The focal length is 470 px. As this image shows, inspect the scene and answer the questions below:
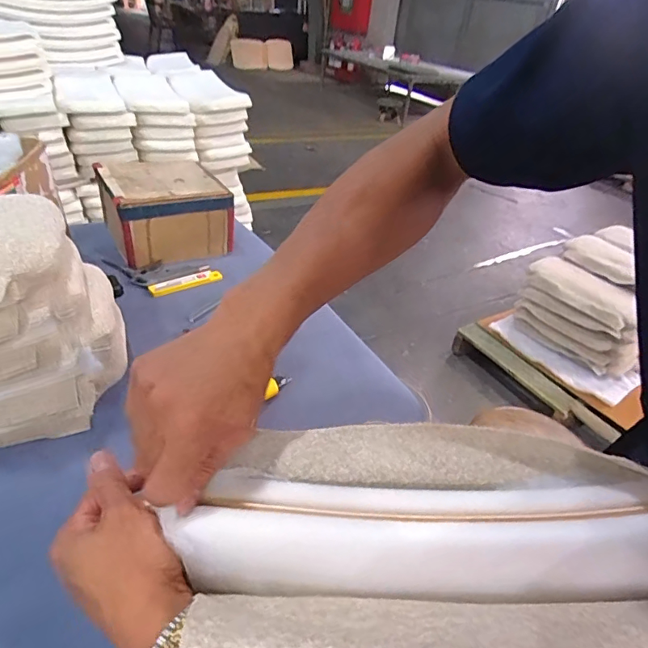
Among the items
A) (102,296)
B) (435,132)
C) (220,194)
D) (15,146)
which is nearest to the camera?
(435,132)

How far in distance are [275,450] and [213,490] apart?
52 mm

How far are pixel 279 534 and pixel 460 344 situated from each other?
1.79m

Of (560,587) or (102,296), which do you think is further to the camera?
(102,296)

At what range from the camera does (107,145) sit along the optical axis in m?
1.75

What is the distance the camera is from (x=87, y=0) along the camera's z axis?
2.01 metres

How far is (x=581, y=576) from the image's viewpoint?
0.30 m

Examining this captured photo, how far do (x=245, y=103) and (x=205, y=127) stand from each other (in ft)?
0.61

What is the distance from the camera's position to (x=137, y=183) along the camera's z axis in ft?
2.94

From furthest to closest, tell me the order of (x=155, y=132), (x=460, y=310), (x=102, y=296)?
(x=460, y=310), (x=155, y=132), (x=102, y=296)

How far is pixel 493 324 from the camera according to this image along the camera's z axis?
194.7 cm

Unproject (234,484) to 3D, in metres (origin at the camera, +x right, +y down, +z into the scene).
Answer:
(-0.060, 0.108, 0.317)

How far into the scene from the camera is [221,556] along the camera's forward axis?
287mm

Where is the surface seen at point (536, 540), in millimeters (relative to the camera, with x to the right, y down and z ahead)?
(130, 132, 286)

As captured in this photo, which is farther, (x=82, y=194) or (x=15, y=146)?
(x=82, y=194)

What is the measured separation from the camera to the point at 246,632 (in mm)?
244

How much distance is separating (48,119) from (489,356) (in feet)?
5.99

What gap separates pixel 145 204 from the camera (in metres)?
0.82

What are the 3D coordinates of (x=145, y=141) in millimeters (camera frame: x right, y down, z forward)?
(-685, -698, 1799)

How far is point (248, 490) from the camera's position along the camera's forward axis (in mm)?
315

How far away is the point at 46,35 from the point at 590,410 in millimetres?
2598

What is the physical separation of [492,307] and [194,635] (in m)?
2.42

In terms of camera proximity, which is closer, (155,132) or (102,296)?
(102,296)
